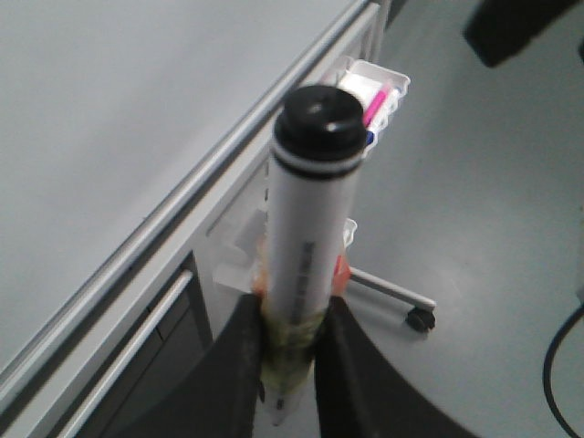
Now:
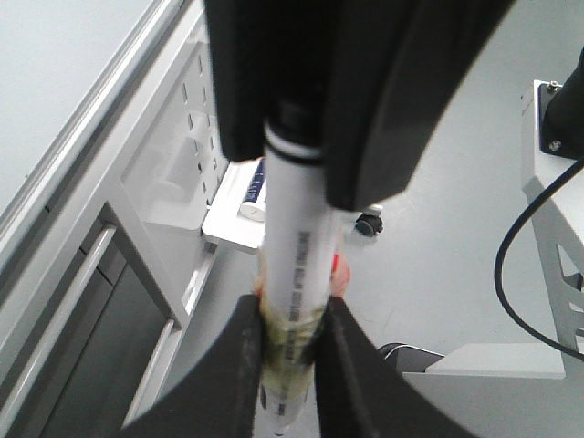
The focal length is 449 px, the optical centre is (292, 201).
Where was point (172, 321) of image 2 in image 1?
hidden
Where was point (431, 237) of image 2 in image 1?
[486, 343]
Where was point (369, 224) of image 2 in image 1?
[420, 319]
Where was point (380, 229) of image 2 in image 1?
[432, 325]
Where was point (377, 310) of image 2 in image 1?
hidden
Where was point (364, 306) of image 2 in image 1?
hidden
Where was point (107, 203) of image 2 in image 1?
[191, 251]
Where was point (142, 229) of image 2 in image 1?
[213, 281]
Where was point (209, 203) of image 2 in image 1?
hidden
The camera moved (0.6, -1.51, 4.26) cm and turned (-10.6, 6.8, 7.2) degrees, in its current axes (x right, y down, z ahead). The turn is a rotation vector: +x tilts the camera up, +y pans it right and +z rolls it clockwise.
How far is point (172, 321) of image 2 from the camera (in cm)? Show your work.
In image 1: hidden, so can't triangulate
Depth by eye ≈ 60.3 cm
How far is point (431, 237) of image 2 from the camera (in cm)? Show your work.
In image 1: (486, 343)
Lens distortion: small
Corrected for the turn = (486, 343) rotated by (10.6, -6.8, -7.2) degrees = (430, 232)
Shift in y = 232 - 237 = -5 px, too small to triangulate
Depth by eye ≈ 117.1 cm
